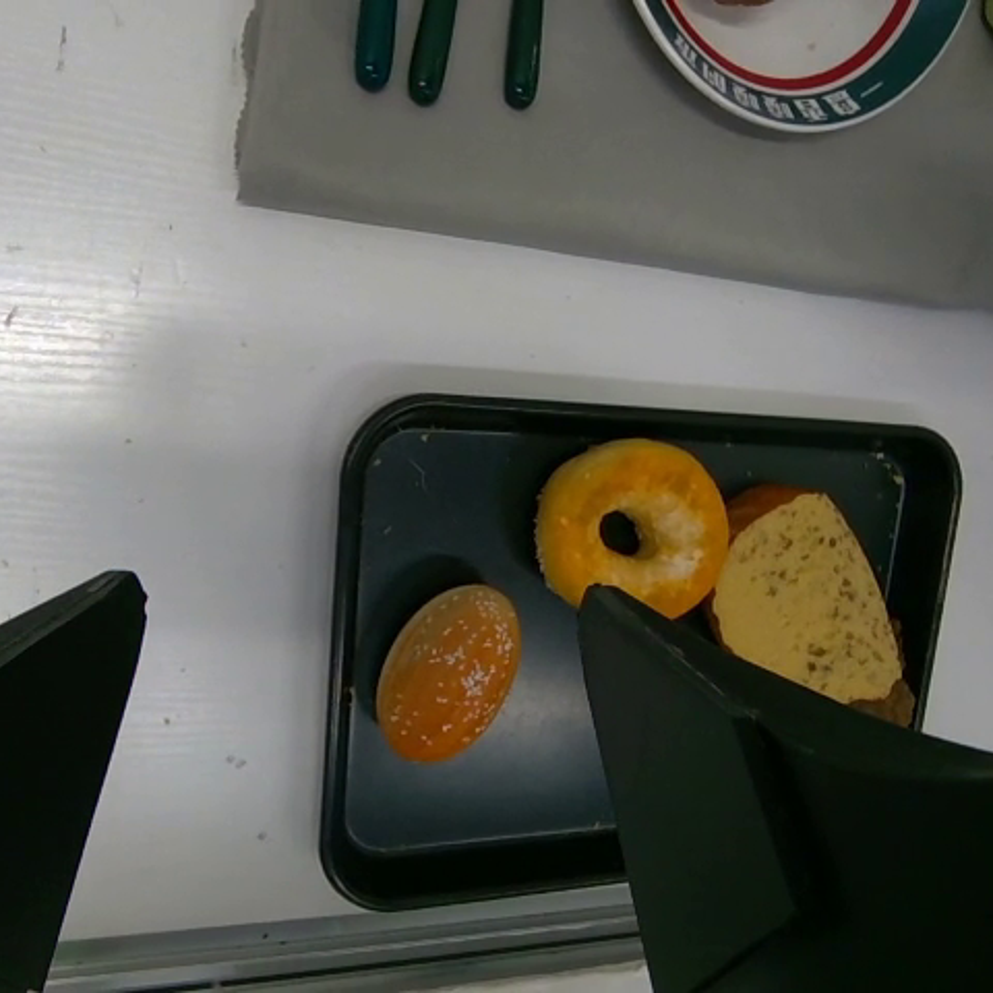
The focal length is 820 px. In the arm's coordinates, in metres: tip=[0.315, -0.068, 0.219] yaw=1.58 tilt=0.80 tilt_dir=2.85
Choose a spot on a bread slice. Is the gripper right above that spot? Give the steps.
Bread slice: pixel (799, 605)
Going straight down, the gripper lands at: (233, 483)
Offset right in the image ≈ 0.272 m
Offset up in the image ≈ -0.064 m
Image right, in the arm's axes = (cos(yaw), sin(yaw)) = (cos(1.58), sin(1.58)) = (-0.009, 1.000)
Image up, in the arm's axes = (-sin(yaw), cos(yaw)) = (-1.000, -0.009)
Move = offset right × image right + offset up × image up = 0.272 × (-0.009, 1.000) + (-0.064) × (-1.000, -0.009) = (0.062, 0.273) m
New position = tip + move = (0.315, -0.068) + (0.062, 0.273) = (0.377, 0.205) m
Distance to move = √(0.062² + 0.273²) = 0.280 m
Lined up (within 0.02 m)? 0.280 ≥ 0.02, so no
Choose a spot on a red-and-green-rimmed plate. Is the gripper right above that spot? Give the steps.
Red-and-green-rimmed plate: pixel (805, 67)
Going straight down, the gripper lands at: (233, 483)
Offset right in the image ≈ 0.262 m
Offset up in the image ≈ 0.191 m
Image right, in the arm's axes = (cos(yaw), sin(yaw)) = (cos(1.58), sin(1.58)) = (-0.009, 1.000)
Image up, in the arm's axes = (-sin(yaw), cos(yaw)) = (-1.000, -0.009)
Move = offset right × image right + offset up × image up = 0.262 × (-0.009, 1.000) + 0.191 × (-1.000, -0.009) = (-0.193, 0.260) m
New position = tip + move = (0.315, -0.068) + (-0.193, 0.260) = (0.122, 0.192) m
Distance to move = √((-0.193)² + 0.260²) = 0.324 m
Lined up (within 0.02 m)? 0.324 ≥ 0.02, so no
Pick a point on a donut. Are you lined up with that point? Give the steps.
Donut: pixel (644, 480)
Going straight down, the gripper lands at: (233, 483)
Offset right in the image ≈ 0.175 m
Offset up in the image ≈ 0.000 m
Image right, in the arm's axes = (cos(yaw), sin(yaw)) = (cos(1.58), sin(1.58)) = (-0.009, 1.000)
Image up, in the arm's axes = (-sin(yaw), cos(yaw)) = (-1.000, -0.009)
Move = offset right × image right + offset up × image up = 0.175 × (-0.009, 1.000) + 0.000 × (-1.000, -0.009) = (-0.002, 0.175) m
New position = tip + move = (0.315, -0.068) + (-0.002, 0.175) = (0.313, 0.107) m
Distance to move = √((-0.002)² + 0.175²) = 0.175 m
Lined up (within 0.02 m)? 0.175 ≥ 0.02, so no
